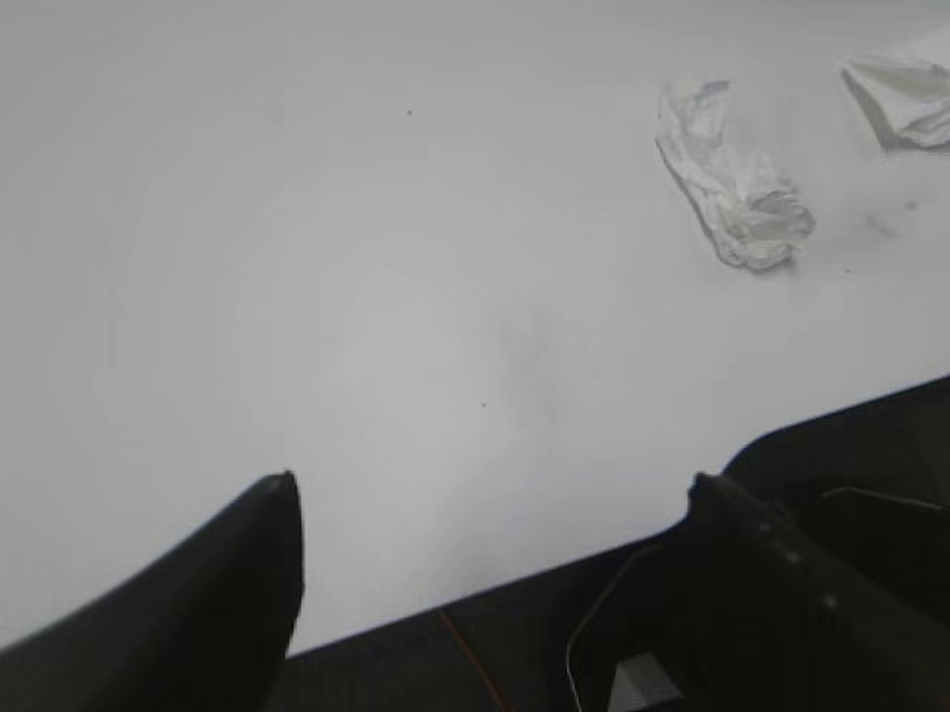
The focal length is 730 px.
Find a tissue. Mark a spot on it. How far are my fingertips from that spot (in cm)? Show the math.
Where the fingertips would meet: at (492, 532), depth ~ 12.0 cm
Tissue: at (753, 215), depth ~ 33.6 cm
Forward = object depth - fingertip depth = 33.6 - 12.0 = 21.6 cm
Right of the fingertips ~ 12.4 cm
Down from the fingertips ~ -8.7 cm
Straight-line distance = sqrt(forward**2 + right**2 + down**2) = sqrt(21.6**2 + 12.4**2 + (-8.7)**2) = 26.4 cm
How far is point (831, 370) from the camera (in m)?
0.33
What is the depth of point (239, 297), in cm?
32.9
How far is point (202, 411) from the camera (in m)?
0.32
